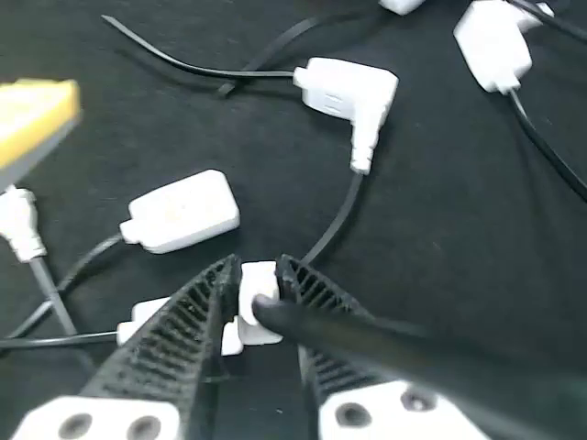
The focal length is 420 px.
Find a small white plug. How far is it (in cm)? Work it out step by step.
Pixel: (193, 210)
Endpoints: (122, 236), (232, 195)
Size in pixels = √((232 − 122)² + (236 − 195)²) = 117 px
True size ≈ 6.0 cm
Depth = focal length × true size ÷ size in pixels = 420 × 6.0 ÷ 117 = 21.5 cm
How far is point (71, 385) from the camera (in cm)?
20.2
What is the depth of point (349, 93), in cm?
23.8
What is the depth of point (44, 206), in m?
0.232
